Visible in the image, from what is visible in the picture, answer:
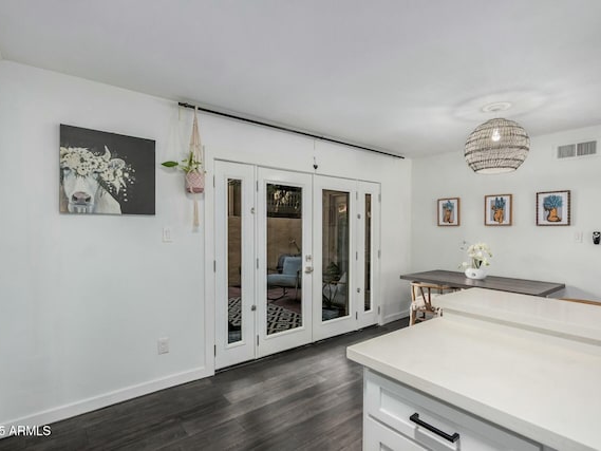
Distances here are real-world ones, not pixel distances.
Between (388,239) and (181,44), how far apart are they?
345cm

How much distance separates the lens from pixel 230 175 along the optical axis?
309cm

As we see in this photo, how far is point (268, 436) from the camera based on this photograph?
212 centimetres

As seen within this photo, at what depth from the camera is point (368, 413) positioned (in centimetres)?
123

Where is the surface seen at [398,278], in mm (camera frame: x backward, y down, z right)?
(-4667, 763, 1425)

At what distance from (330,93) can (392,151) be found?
6.97 feet

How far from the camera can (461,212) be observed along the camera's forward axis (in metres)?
4.29

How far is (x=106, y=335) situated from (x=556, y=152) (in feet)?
15.2

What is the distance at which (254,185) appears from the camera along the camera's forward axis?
324 cm

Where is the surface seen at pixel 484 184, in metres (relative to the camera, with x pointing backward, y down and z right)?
(-4.07, -0.52, 2.34)

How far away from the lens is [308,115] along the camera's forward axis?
3081 millimetres

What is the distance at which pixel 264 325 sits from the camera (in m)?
3.33

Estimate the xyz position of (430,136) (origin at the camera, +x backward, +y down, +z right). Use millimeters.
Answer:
(-3675, -1013, 1488)

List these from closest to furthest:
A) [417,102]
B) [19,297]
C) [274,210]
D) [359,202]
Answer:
[19,297] < [417,102] < [274,210] < [359,202]

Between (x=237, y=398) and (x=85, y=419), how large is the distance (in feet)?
3.38

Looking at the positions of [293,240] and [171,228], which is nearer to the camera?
[171,228]

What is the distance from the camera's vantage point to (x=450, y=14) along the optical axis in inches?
62.0

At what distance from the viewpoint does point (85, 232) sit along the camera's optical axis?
2420 mm

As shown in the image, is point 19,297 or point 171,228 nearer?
point 19,297

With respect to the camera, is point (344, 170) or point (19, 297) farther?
point (344, 170)

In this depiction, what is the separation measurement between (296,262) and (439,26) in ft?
8.33

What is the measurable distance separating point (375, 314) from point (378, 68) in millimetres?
3184

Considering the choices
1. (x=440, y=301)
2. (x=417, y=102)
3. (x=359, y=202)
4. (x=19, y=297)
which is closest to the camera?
(x=440, y=301)
